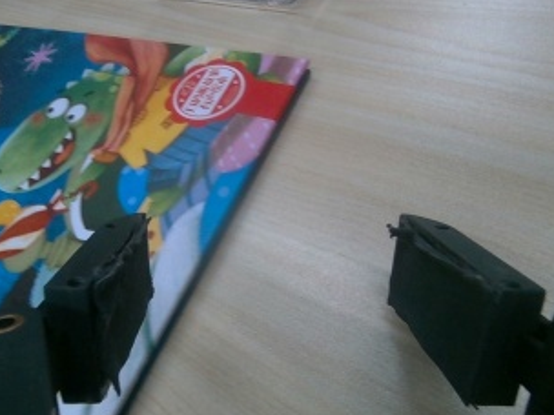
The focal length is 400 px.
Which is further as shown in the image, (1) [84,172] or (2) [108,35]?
(2) [108,35]

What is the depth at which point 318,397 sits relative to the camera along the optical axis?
0.11m

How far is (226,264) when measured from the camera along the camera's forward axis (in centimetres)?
13.3

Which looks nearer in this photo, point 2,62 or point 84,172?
point 84,172

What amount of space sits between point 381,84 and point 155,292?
11.7 centimetres

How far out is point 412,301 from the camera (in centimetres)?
8.8

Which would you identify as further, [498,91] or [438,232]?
[498,91]

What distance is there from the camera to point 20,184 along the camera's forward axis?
168mm

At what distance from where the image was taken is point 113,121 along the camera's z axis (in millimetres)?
178

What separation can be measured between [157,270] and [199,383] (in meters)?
0.04

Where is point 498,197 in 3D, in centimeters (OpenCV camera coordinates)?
(6.8, -0.3, 13.0)

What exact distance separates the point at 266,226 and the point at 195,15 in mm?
139

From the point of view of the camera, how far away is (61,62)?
211 mm

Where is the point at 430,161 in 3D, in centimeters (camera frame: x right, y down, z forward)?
(5.2, -1.6, 14.0)

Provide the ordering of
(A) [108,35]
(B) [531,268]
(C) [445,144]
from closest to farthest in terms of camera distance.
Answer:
(B) [531,268], (C) [445,144], (A) [108,35]

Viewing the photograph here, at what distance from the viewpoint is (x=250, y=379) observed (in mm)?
113

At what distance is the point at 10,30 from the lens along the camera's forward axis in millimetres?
243

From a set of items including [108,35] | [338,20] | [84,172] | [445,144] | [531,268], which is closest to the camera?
[531,268]

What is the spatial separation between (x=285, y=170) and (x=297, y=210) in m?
0.02

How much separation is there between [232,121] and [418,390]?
0.381ft

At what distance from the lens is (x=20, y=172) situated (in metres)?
0.17

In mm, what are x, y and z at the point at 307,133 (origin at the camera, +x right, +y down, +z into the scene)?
(11, -28, 156)

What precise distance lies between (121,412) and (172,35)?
180mm
